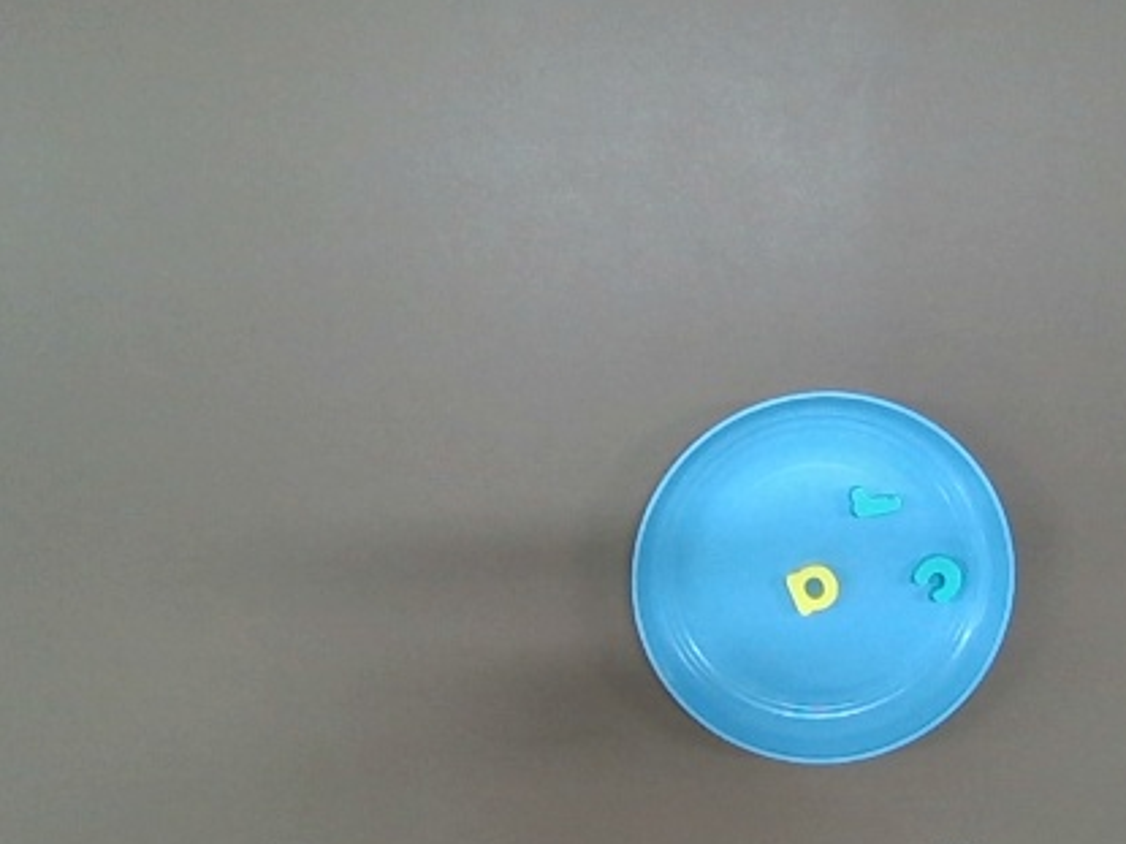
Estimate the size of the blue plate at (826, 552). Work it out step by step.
Real size ≈ 19.8 cm
Edges: (633, 576), (1013, 576)
Size in the image = 1013 - 633 = 380 px
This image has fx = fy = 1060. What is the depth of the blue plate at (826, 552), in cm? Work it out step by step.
Depth = focal length * real size / size in the image = 1060 * 19.8 / 380 = 55.2 cm
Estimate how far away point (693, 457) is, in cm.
54.0
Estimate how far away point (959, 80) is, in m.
0.531
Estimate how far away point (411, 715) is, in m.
0.578
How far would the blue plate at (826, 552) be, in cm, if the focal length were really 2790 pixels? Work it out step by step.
Depth = focal length * real size / size in the image = 2790 * 19.8 / 380 = 145.4 cm
